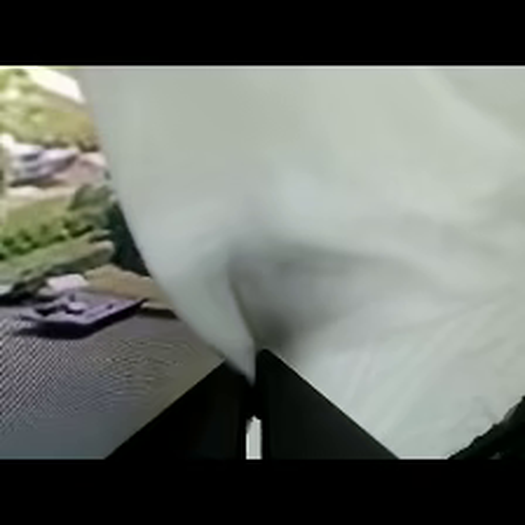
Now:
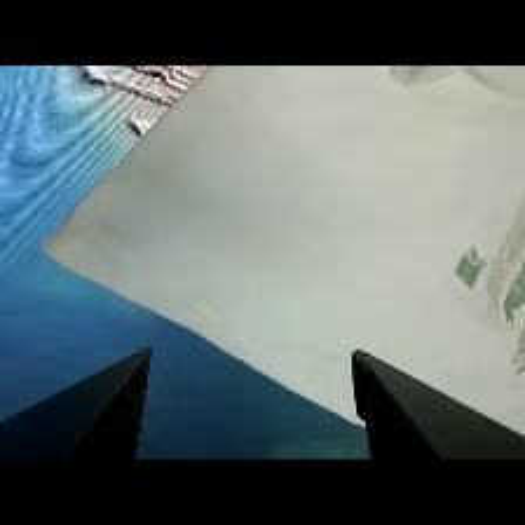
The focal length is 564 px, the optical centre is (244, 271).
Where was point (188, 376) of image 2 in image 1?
out of view
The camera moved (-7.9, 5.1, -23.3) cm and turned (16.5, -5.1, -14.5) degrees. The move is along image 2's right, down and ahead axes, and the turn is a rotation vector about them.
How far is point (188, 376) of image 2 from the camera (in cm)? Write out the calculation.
Same point in image 1: out of view, so can't triangulate
Estimated depth ≈ 36.5 cm
